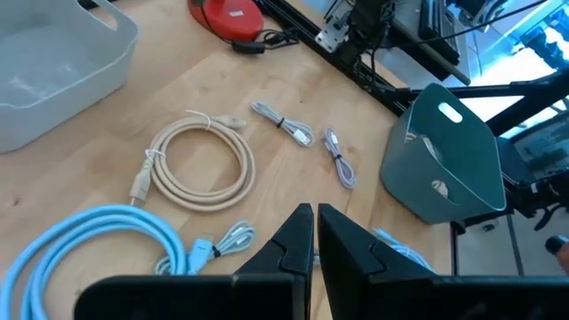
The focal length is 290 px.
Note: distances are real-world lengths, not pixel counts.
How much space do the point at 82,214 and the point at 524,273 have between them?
292.8 centimetres

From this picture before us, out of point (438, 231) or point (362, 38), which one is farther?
point (362, 38)

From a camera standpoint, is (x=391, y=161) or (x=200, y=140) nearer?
(x=200, y=140)

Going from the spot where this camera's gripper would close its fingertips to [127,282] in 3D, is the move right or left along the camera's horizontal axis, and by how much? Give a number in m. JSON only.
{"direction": "left", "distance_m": 0.030}

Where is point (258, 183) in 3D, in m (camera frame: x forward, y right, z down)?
(0.407, -0.040, 0.029)

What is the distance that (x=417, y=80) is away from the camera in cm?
87.6

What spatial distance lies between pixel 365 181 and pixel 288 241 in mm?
468

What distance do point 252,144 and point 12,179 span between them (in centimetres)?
27.1

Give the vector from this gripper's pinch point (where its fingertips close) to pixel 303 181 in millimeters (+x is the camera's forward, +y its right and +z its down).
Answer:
(339, 16, 10)

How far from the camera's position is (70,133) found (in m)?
0.320

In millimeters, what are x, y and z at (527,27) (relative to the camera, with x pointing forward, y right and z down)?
(3632, 3068, -1730)

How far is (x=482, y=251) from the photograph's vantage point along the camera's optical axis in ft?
6.929

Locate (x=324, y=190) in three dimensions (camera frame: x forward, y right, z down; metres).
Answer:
(0.461, 0.061, 0.044)

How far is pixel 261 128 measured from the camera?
0.465 meters

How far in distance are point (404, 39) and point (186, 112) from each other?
77.4 centimetres

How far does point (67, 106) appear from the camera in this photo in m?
0.305

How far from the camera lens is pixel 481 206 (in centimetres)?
44.8

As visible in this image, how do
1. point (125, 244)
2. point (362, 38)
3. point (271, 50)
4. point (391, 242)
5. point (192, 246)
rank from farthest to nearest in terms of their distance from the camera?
point (362, 38)
point (271, 50)
point (391, 242)
point (192, 246)
point (125, 244)

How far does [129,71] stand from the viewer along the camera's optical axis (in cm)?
40.0

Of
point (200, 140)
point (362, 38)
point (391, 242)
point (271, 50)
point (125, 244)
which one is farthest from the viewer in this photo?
point (362, 38)

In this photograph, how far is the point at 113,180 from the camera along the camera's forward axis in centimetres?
31.6

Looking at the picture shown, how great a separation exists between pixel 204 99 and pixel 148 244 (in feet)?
0.753

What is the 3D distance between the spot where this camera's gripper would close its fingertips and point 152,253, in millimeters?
252

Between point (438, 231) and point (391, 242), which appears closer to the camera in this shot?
point (391, 242)

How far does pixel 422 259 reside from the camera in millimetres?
452

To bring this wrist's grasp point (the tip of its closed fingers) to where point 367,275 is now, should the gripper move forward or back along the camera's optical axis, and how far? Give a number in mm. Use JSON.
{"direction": "back", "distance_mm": 51}

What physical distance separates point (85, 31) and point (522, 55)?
4650 millimetres
